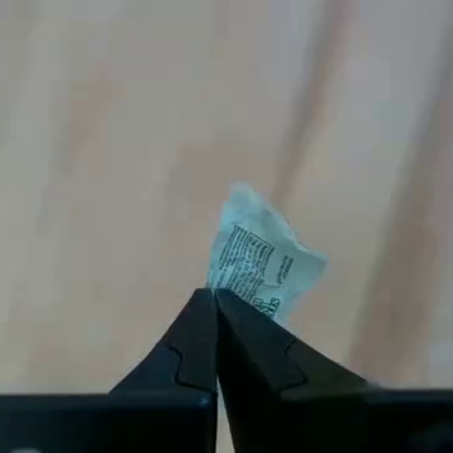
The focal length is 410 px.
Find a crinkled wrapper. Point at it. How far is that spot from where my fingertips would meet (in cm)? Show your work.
Where the fingertips would meet: pixel (209, 301), depth ≈ 11.0 cm
Crinkled wrapper: pixel (266, 267), depth ≈ 11.0 cm
Forward = object depth - fingertip depth = 11.0 - 11.0 = 0.0 cm
Right of the fingertips ≈ 1.5 cm
Down from the fingertips ≈ -0.9 cm
Straight-line distance = sqrt(forward^2 + right^2 + down^2) = sqrt(0.0^2 + 1.5^2 + (-0.9)^2) = 1.7 cm
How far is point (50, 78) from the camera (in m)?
0.205
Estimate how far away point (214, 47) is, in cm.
18.0
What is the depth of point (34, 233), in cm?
20.6
